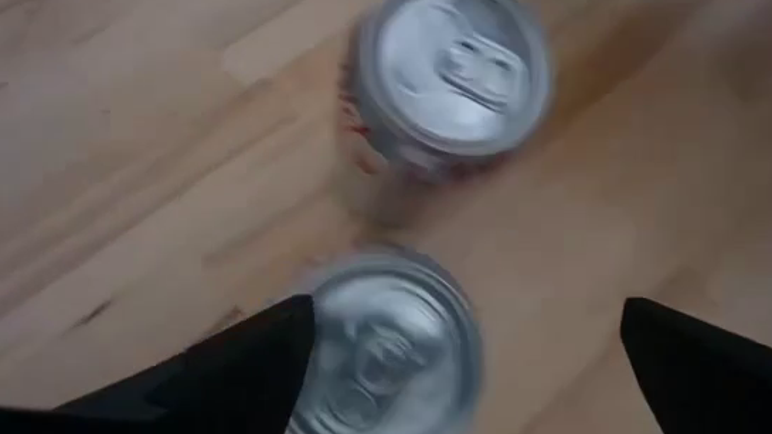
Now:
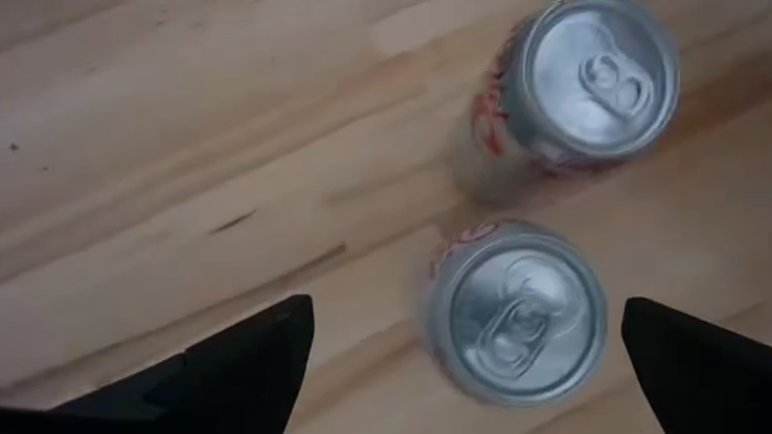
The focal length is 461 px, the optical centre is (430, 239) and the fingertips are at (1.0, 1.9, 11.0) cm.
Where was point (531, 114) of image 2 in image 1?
[389, 122]
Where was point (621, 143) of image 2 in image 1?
[502, 135]
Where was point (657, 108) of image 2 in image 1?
[533, 87]
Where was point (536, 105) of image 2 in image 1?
[392, 112]
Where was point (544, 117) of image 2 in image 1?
[405, 122]
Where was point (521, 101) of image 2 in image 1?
[376, 109]
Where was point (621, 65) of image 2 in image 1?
[480, 48]
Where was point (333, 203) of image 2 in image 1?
[215, 262]
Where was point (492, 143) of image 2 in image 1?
[362, 163]
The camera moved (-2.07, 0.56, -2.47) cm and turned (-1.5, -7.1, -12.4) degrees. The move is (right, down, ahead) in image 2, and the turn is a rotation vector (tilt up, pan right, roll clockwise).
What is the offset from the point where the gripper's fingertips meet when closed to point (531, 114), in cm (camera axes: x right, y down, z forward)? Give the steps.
Same point in image 1: (389, 122)
Lens distortion: small
Corrected for the turn = (389, 122) rotated by (1.5, 7.1, 12.4) degrees = (473, 109)
Shift in x = 473 − 531 = -58 px
Pixels from centre = 473 − 430 = 43 px
Depth = (focal length × move right − pixels from centre × move ahead) ÷ shift = (461 × (-2.07) − 43 × (-2.47)) ÷ (-58) = (-954.27 − (-106.21)) ÷ (-58) = -848.06 ÷ (-58) = 14.6 cm
Right of the camera = (x − centre x) × depth ÷ focal length = (531 − 430) × 14.6 ÷ 461 = 3.2 cm
Down from the camera = (y − centre y) × depth ÷ focal length = (114 − 239) × 14.6 ÷ 461 = -4.0 cm
Offset = (right, down, depth) − fingertips = (3.2, -4.0, 14.6) − (1.0, 1.9, 11.0) = (2.2, -5.9, 3.6) cm
Between the fingers? no
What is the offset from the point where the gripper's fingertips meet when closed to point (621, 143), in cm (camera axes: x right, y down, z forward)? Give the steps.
Same point in image 1: (502, 135)
Lens distortion: small
Corrected for the turn = (502, 135) rotated by (1.5, 7.1, 12.4) degrees = (585, 144)
Shift in x = 585 − 621 = -36 px
Pixels from centre = 585 − 430 = 155 px
Depth = (focal length × move right − pixels from centre × move ahead) ÷ shift = (461 × (-2.07) − 155 × (-2.47)) ÷ (-36) = (-954.27 − (-382.85)) ÷ (-36) = -571.42 ÷ (-36) = 15.9 cm
Right of the camera = (x − centre x) × depth ÷ focal length = (621 − 430) × 15.9 ÷ 461 = 6.6 cm
Down from the camera = (y − centre y) × depth ÷ focal length = (143 − 239) × 15.9 ÷ 461 = -3.3 cm
Offset = (right, down, depth) − fingertips = (6.6, -3.3, 15.9) − (1.0, 1.9, 11.0) = (5.6, -5.2, 4.9) cm
Between the fingers? no
